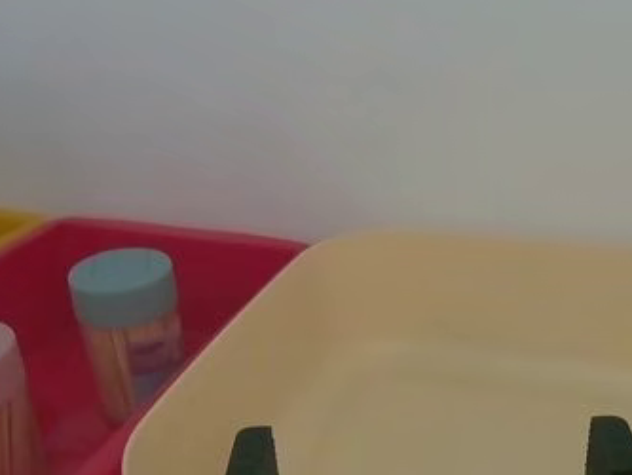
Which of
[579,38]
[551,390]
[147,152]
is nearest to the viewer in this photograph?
[579,38]

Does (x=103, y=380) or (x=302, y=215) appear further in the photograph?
(x=302, y=215)

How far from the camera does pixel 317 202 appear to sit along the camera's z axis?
449mm

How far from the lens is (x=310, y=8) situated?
404mm

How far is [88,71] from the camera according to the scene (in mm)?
469

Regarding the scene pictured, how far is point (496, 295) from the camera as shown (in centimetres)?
40.6

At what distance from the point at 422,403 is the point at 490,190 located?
0.12m

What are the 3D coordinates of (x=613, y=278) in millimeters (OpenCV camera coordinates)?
(159, 21, 383)

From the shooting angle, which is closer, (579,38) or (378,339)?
(579,38)

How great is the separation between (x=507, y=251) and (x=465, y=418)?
0.09 metres

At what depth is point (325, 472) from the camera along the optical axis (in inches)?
13.94

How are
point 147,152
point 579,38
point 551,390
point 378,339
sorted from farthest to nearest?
1. point 147,152
2. point 378,339
3. point 551,390
4. point 579,38

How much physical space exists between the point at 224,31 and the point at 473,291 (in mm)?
199

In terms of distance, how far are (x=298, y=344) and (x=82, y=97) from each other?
0.21 metres

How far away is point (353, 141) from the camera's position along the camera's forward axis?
42.5 centimetres

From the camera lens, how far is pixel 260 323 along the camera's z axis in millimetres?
352

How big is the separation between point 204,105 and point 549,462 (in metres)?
0.28

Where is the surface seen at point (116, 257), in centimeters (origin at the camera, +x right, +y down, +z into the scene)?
(-10.0, 1.1, 39.3)

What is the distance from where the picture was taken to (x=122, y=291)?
1.184 feet

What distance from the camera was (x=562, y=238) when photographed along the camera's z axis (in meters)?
0.40

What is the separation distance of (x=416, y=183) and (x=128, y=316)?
170 millimetres

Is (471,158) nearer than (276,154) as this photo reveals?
Yes

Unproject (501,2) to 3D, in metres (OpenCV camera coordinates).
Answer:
(0.092, -0.115, 0.366)
